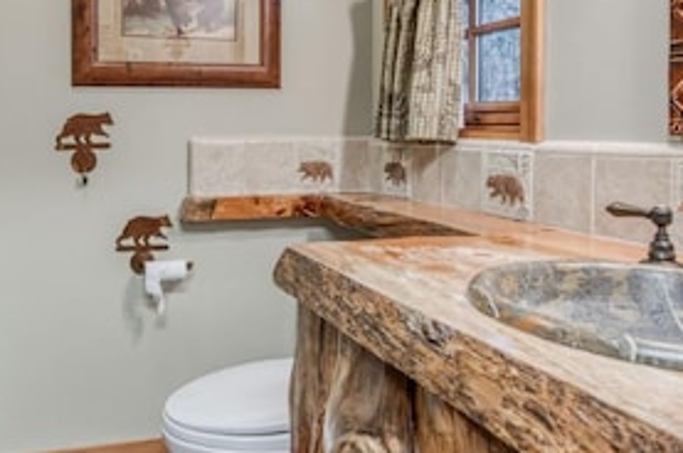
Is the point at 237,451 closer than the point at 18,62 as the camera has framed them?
Yes

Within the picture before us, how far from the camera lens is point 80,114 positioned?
1.89 metres

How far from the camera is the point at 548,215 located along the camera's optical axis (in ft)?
5.09

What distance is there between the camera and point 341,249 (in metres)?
1.10

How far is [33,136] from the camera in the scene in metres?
1.85

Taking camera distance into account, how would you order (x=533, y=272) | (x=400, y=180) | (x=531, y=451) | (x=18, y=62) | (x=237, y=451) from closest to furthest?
1. (x=531, y=451)
2. (x=533, y=272)
3. (x=237, y=451)
4. (x=18, y=62)
5. (x=400, y=180)

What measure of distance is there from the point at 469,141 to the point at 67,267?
4.07ft

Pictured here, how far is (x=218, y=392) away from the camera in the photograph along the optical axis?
163 centimetres

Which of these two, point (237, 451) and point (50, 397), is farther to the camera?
point (50, 397)

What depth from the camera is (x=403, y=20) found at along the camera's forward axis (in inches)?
76.1

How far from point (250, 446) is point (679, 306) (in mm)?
891

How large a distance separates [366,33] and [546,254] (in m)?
1.34

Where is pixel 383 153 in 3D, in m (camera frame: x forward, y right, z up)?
(2.25, 0.13, 0.26)

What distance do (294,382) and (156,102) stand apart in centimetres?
118

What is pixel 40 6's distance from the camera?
180 cm

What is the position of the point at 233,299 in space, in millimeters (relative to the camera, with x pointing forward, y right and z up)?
(2186, -374, -233)

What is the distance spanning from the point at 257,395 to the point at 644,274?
0.94 m

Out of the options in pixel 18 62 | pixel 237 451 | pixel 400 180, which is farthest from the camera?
pixel 400 180

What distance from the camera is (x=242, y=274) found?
2197 millimetres

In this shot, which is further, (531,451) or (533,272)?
(533,272)

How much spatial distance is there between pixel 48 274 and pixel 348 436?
135cm

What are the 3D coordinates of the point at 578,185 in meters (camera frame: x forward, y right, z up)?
(1.47, 0.48, 0.10)

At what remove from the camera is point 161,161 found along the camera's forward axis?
202 cm
